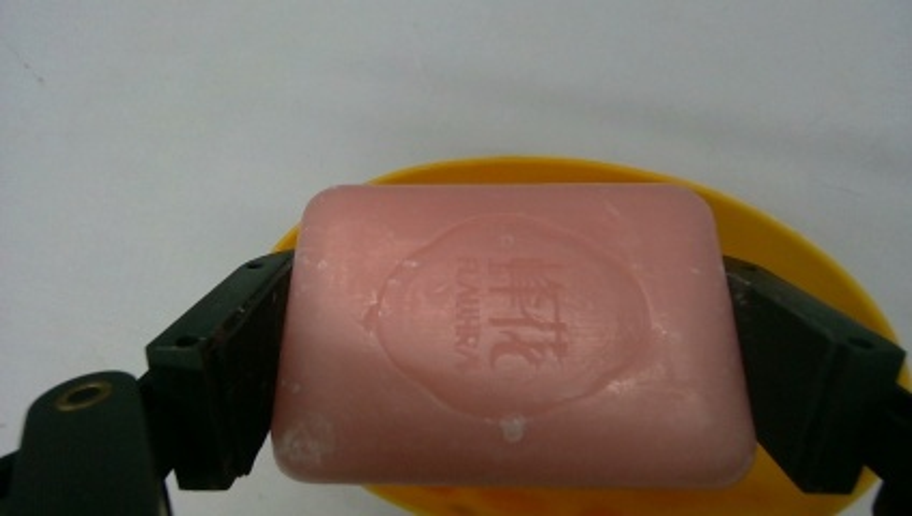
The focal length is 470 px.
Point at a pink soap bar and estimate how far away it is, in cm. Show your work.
Location: (510, 355)
Endpoints: (285, 335), (734, 335)
Apparent span = 734 - 285 = 449 px
Actual span ≈ 7.4 cm
Depth = focal length · actual span / apparent span = 470 · 7.4 / 449 = 7.7 cm
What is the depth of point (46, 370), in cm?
17.8
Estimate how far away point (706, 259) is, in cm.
7.9
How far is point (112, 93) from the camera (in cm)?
20.6
